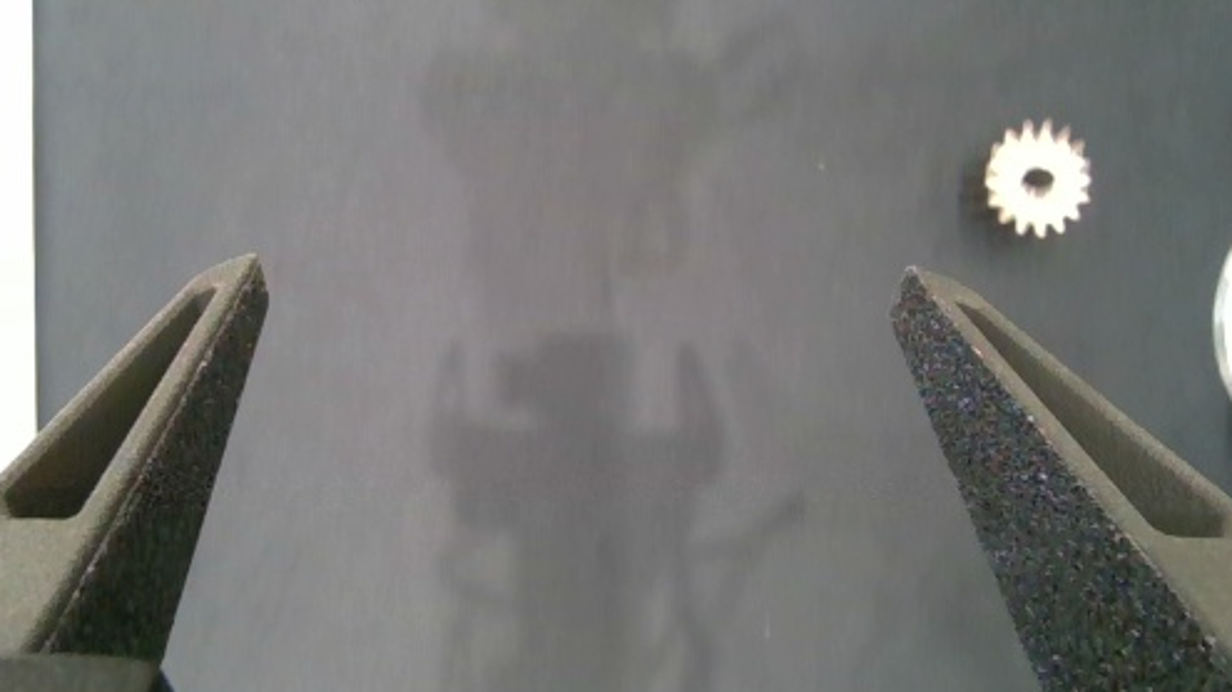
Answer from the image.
Before I do anything, I need to know how wide the small gear is. Give it in inches. -> 1.7 inches
